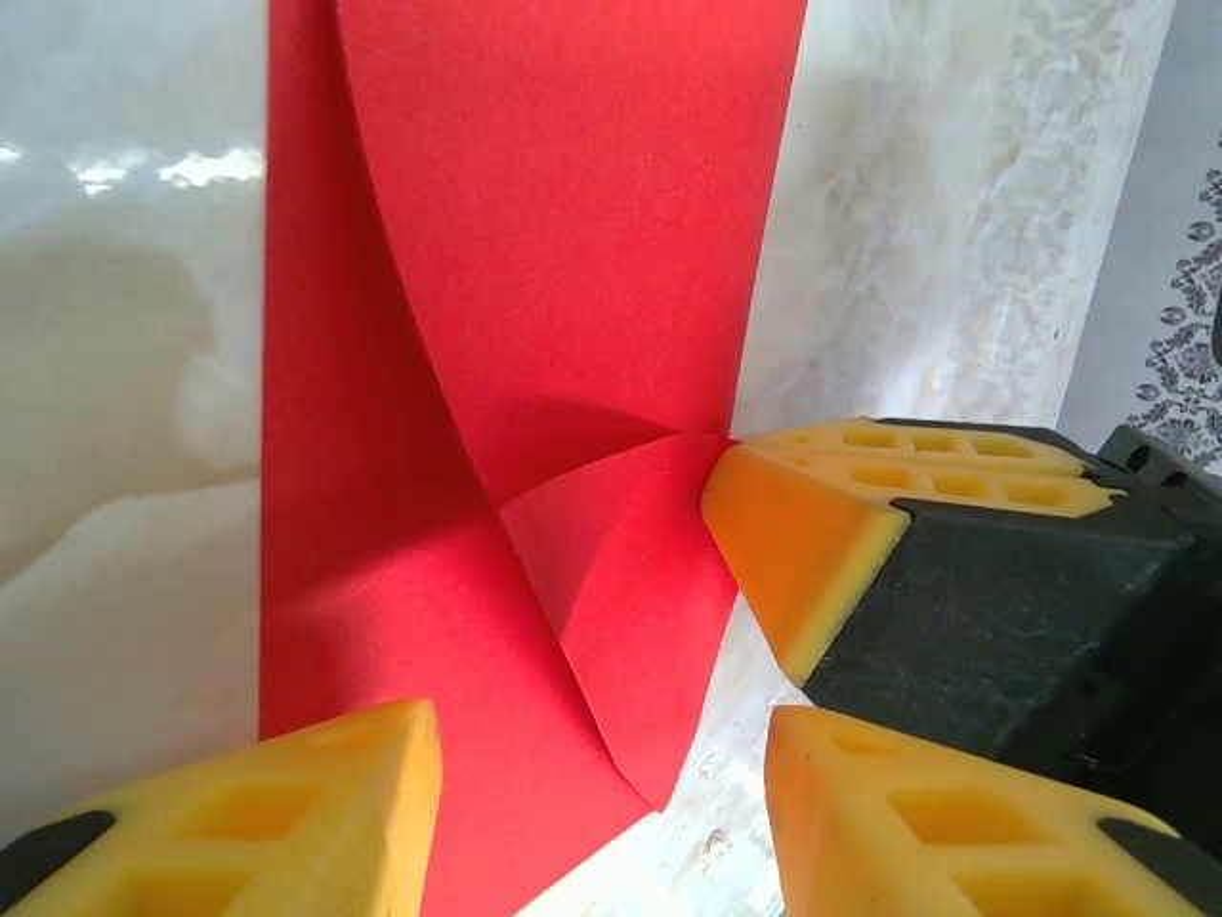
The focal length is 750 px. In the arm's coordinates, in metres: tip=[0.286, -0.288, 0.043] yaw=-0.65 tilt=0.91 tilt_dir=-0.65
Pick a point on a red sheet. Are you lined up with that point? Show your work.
Red sheet: at (520, 186)
Going straight down, the gripper lands at: (452, 648)
Offset right in the picture ≈ 0.018 m
Offset up in the picture ≈ 0.062 m
Picture right, in the arm's axes = (cos(yaw), sin(yaw)) = (cos(-0.65), sin(-0.65)) = (0.796, -0.605)
Picture up, in the arm's axes = (-sin(yaw), cos(yaw)) = (0.605, 0.796)
Move = offset right × picture right + offset up × picture up = 0.018 × (0.796, -0.605) + 0.062 × (0.605, 0.796) = (0.052, 0.038) m
Goal = tip + move = (0.286, -0.288) + (0.052, 0.038) = (0.338, -0.250) m
Length of the move = √(0.052² + 0.038²) = 0.064 m
Lined up (within 0.02 m)? 0.064 ≥ 0.02, so no
